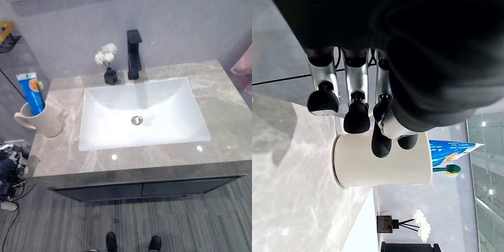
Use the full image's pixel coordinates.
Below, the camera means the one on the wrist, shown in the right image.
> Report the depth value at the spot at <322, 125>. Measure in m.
approx. 0.218 metres
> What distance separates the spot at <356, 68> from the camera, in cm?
approx. 14.8 centimetres
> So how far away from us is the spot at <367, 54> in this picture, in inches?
approx. 5.9 inches
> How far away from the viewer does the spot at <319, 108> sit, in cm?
approx. 13.7 centimetres
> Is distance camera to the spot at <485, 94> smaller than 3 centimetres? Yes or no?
no
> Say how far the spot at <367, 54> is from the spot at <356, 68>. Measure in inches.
approx. 0.6 inches
